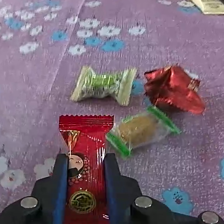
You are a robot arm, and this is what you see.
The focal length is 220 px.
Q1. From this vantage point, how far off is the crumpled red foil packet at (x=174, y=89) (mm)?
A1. about 148 millimeters

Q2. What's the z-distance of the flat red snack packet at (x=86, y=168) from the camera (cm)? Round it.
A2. about 11 centimeters

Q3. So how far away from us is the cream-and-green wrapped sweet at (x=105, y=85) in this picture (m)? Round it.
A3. about 0.17 meters

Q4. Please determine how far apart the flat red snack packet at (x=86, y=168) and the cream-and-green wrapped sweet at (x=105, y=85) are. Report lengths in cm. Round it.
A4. about 8 centimeters

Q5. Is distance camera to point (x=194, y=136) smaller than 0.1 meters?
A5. no

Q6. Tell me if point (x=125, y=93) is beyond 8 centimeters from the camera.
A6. yes

